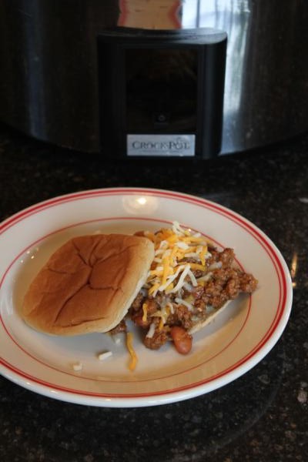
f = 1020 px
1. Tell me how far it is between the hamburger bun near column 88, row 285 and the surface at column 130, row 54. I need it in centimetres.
21.3 centimeters
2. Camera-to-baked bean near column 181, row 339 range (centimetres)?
71.2 centimeters
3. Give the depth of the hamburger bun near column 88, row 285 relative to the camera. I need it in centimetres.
73.0 centimeters
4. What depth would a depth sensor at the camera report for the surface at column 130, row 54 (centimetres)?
83.4 centimeters
